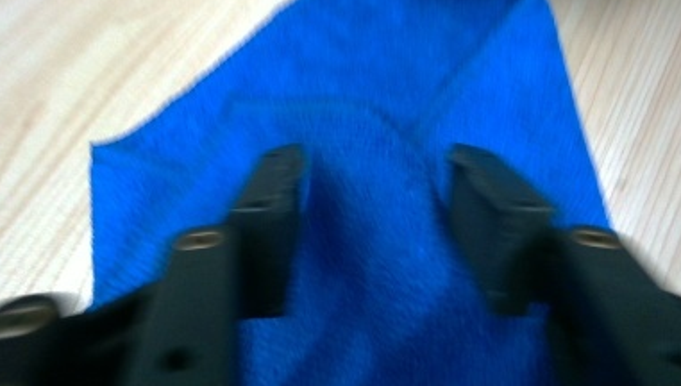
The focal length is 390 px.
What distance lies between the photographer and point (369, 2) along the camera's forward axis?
148 millimetres

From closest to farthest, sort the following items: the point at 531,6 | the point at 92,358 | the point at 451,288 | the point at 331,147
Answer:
the point at 92,358
the point at 451,288
the point at 331,147
the point at 531,6

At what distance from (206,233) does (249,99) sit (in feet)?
0.230

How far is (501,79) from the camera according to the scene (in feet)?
0.404

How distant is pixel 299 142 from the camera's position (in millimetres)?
118

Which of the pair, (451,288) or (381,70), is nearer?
(451,288)

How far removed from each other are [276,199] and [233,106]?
6.4cm

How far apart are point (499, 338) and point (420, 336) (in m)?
0.018

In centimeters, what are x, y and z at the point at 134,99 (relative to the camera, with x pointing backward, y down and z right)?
(-14.7, -3.5, -7.7)

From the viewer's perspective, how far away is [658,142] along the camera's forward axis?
5.01 inches

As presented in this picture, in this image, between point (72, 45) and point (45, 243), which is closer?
point (45, 243)

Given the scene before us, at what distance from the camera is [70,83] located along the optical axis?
152mm

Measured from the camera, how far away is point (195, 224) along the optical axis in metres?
0.109

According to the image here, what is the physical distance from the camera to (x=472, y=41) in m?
0.134

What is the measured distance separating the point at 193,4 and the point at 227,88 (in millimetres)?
55

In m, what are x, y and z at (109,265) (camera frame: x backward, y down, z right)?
(-0.110, 0.020, -0.064)

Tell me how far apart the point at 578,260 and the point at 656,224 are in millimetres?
80

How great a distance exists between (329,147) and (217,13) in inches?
3.52

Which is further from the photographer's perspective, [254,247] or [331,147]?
[331,147]

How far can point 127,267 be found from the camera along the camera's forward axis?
10.8 centimetres

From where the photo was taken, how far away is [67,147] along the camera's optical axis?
0.464ft

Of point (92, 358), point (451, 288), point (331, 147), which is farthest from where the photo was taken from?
point (331, 147)

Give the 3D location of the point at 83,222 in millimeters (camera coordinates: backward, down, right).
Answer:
(-130, 10, -85)
